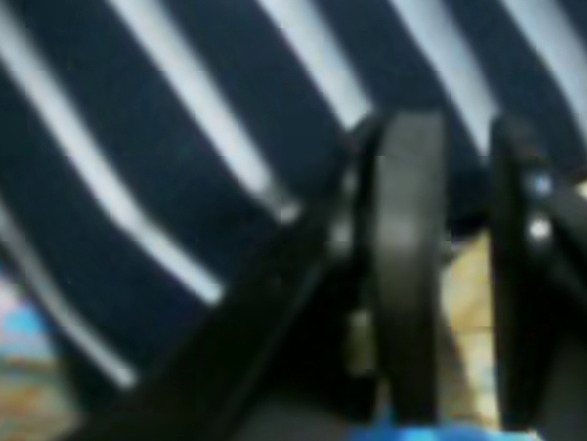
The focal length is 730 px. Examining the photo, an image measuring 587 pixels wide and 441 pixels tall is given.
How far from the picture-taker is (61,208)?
0.765 ft

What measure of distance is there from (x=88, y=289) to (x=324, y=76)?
9.3 centimetres

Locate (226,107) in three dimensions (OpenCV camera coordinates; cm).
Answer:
(-1.8, -3.4, 23.1)

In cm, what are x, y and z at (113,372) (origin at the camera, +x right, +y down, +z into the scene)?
(-4.9, 4.3, 22.6)

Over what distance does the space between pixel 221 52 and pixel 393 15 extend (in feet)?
0.177

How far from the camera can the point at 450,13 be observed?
0.741 ft

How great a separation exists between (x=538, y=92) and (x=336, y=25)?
0.067 m

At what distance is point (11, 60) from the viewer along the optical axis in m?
0.238

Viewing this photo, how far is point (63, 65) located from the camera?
9.33 inches

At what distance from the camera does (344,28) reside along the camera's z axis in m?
0.229

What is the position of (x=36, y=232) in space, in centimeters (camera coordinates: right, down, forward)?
(-7.2, 0.3, 23.3)

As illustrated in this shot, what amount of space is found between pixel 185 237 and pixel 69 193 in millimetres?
36

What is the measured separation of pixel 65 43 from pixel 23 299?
7.6 cm

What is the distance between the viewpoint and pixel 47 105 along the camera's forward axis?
0.236m

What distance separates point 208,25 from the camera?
9.19 inches

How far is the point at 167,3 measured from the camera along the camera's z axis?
23.5cm

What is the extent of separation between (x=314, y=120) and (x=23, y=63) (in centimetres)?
8.7

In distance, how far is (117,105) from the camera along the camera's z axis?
234 mm
